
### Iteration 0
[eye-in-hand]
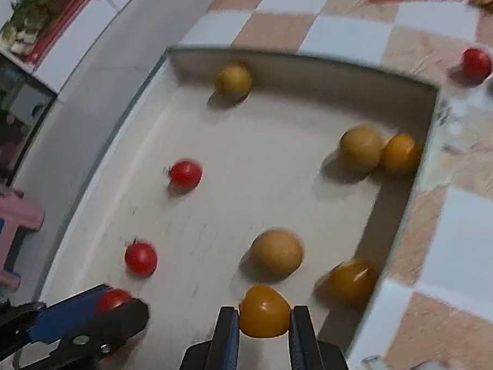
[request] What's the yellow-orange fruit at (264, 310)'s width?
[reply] That'd be about 1.8 cm.
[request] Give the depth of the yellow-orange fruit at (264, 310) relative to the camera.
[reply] 11.7 cm.

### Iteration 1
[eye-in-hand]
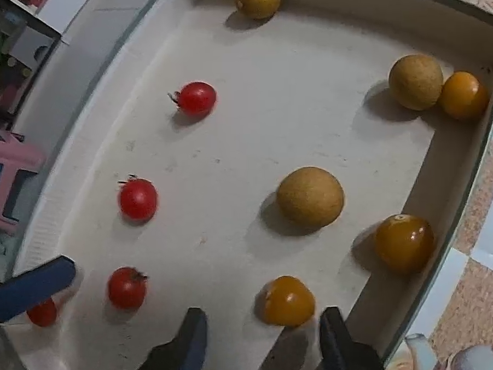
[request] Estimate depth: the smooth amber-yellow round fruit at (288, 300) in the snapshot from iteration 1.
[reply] The depth is 12.9 cm.
